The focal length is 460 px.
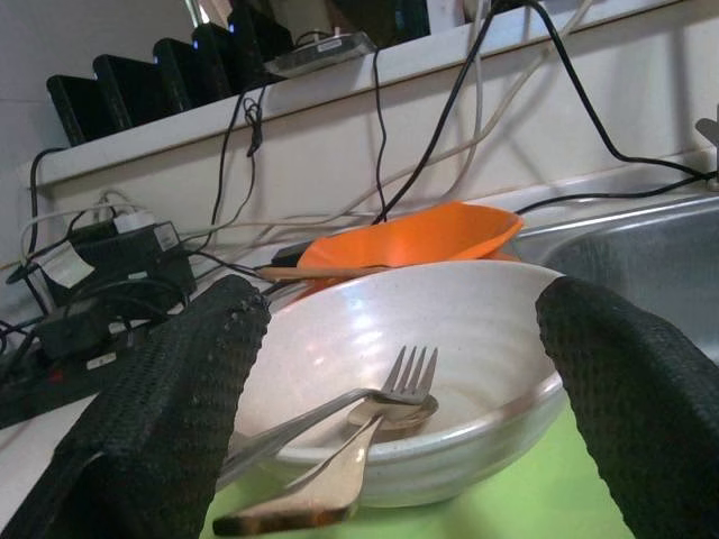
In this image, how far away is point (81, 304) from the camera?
42.6cm

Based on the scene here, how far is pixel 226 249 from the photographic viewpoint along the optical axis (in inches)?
26.41

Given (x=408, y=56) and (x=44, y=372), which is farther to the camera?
(x=408, y=56)

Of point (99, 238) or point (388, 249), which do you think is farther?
point (99, 238)

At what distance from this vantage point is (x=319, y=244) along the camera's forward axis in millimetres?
453

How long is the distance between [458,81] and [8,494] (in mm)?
510

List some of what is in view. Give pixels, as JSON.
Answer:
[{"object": "fork", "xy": [393, 387]}, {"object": "spoon", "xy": [300, 496]}]

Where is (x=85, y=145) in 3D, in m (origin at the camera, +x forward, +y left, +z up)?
(0.647, 0.397, 0.179)

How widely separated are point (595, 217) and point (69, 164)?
71.8 cm

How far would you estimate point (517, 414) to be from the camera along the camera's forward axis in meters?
0.131

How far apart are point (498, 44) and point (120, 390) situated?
0.554 m

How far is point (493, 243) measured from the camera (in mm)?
312

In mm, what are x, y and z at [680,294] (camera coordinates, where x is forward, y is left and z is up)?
(485, -345, -27)

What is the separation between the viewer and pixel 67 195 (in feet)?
2.317

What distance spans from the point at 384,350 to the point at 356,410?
0.063 meters

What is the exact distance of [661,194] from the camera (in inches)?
20.83

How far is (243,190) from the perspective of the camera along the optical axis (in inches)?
25.30

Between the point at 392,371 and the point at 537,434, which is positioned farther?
the point at 392,371
